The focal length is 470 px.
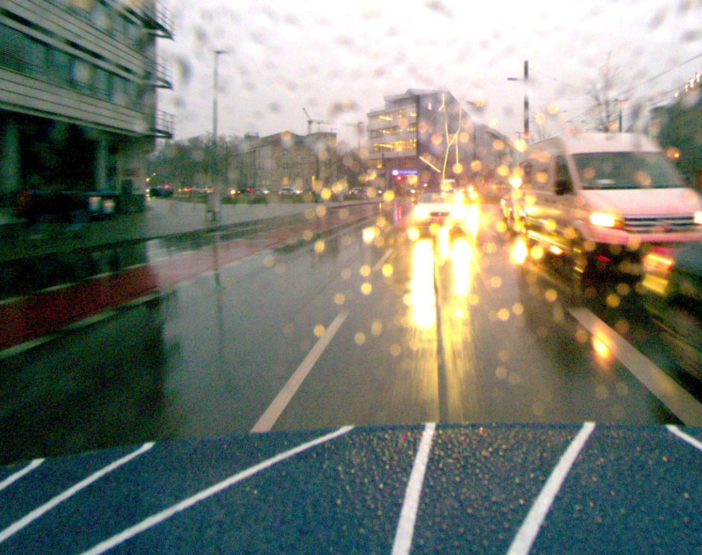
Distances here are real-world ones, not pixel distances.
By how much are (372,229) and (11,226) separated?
1118cm

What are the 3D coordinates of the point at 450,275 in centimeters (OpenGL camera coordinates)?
(190, 5, -868)

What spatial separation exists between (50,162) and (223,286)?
1045 inches

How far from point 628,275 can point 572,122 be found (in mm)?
25630

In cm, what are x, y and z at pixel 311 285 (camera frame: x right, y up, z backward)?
(-59, -9, -851)

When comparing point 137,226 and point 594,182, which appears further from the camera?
point 137,226

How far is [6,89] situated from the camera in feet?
59.1

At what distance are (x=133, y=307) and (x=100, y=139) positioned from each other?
67.8 feet

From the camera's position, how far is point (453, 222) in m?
15.9

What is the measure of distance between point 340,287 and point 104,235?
13067 mm

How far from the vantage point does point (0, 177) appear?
1939cm

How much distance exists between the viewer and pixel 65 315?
7.59 m

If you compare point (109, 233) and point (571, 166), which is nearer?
point (571, 166)

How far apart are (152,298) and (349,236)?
8541 mm

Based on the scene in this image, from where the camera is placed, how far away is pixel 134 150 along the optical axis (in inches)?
1228

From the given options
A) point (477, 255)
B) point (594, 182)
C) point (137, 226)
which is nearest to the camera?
point (594, 182)

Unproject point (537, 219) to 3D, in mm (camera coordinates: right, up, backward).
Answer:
(4036, 1183, -9504)

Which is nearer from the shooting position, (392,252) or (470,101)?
(392,252)

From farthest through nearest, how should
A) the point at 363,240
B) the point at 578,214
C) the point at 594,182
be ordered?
the point at 363,240 → the point at 594,182 → the point at 578,214

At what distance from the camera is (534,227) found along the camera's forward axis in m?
9.61

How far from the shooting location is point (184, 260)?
40.4ft

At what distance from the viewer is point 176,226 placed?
2219cm

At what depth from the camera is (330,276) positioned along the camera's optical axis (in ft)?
30.4
